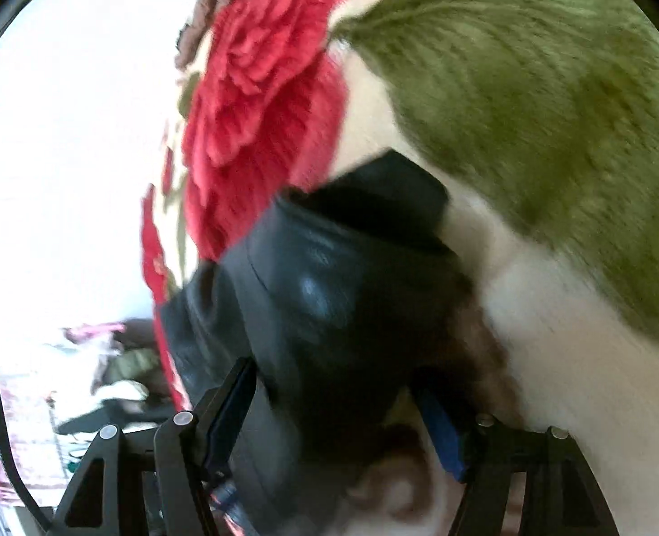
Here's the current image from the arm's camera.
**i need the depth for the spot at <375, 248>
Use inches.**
About 2.8in

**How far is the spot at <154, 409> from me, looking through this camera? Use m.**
About 1.132m

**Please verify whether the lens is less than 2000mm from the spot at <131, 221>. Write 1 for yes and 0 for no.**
1

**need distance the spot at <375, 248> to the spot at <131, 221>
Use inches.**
About 45.6in

